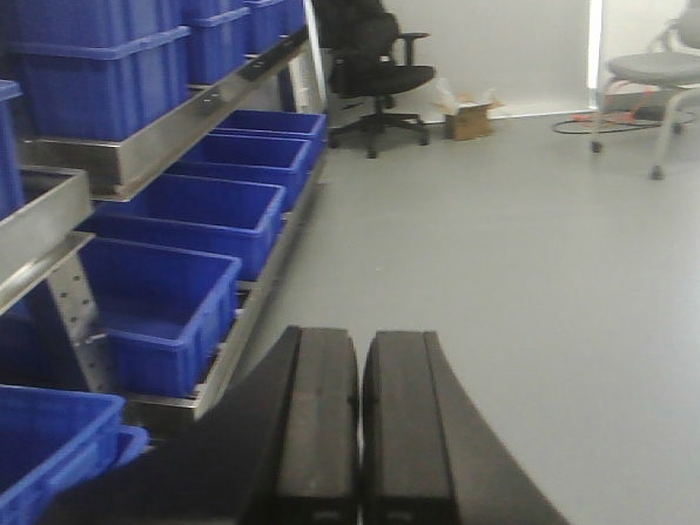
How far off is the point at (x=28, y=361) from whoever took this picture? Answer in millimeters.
Looking through the camera, the point at (x=28, y=361) is about 1136mm away.
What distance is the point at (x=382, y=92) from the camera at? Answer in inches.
The distance between the lens and the point at (x=382, y=92) is 125.1in.
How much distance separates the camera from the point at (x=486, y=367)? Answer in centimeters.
The camera sees the point at (x=486, y=367) at a depth of 158.3cm.
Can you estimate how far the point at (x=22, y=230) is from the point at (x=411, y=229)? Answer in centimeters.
A straight line from the point at (x=411, y=229) to the point at (x=22, y=230) would be 179.2cm long.
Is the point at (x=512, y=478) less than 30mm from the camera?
no
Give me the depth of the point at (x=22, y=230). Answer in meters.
Looking through the camera, the point at (x=22, y=230) is about 0.724m away.
